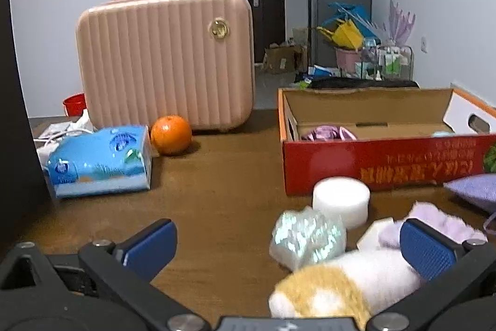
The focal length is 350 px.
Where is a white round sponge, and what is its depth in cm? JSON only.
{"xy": [344, 197], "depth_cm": 34.5}
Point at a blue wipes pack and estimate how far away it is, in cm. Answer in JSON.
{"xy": [102, 161], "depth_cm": 38.5}
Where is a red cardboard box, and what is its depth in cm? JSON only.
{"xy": [396, 150], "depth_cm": 38.4}
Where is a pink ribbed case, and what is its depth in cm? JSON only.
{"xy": [154, 55], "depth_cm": 51.6}
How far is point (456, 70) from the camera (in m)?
1.520
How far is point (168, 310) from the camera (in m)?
0.064
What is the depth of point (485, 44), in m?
1.247
